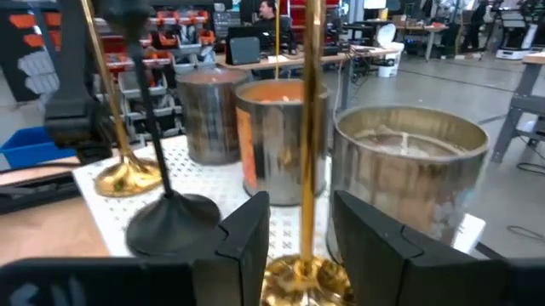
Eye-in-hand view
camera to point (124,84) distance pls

1.88m

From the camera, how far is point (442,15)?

5.44m

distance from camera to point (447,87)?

4.07m

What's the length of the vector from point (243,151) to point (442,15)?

6.82m

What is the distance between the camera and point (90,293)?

0.04m

